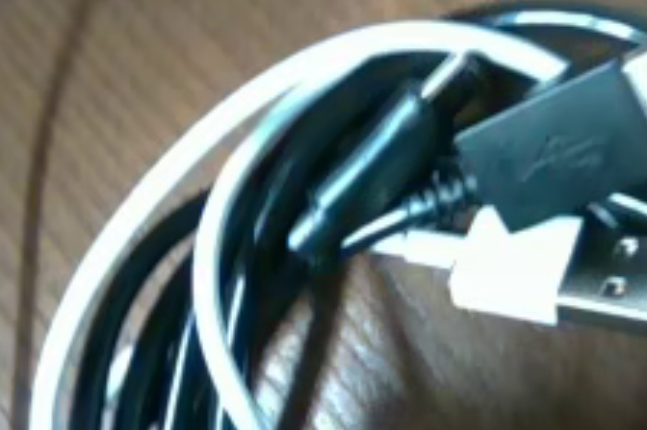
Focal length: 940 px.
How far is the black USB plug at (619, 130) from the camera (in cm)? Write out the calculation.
Physical size: about 1.3 cm
Edges: (594, 70), (641, 182)
Apparent size = sqrt((641 - 594)^2 + (182 - 70)^2) = 121 px
Depth = focal length * physical size / apparent size = 940 * 1.3 / 121 = 10.1 cm
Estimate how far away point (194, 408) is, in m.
0.127
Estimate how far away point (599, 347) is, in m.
0.120
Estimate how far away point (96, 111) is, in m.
0.146
